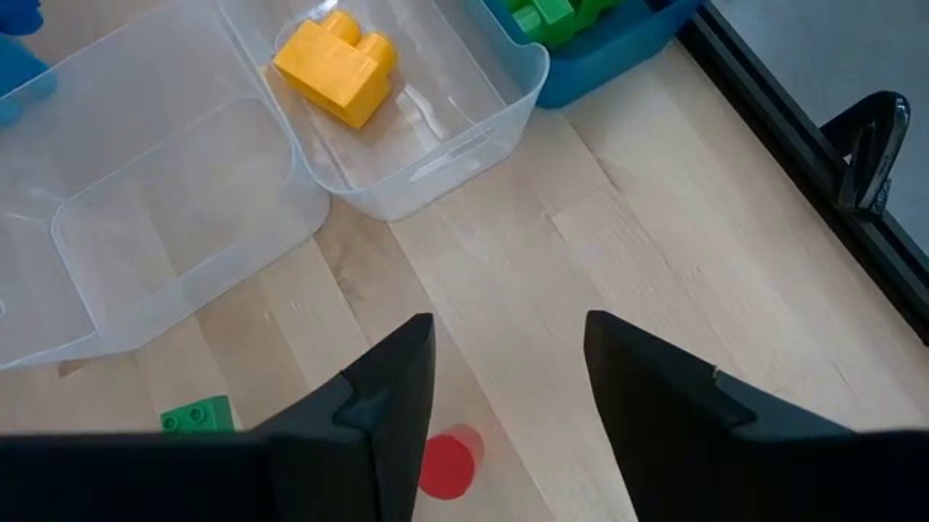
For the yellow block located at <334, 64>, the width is three inches.
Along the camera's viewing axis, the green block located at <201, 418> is eleven inches out.
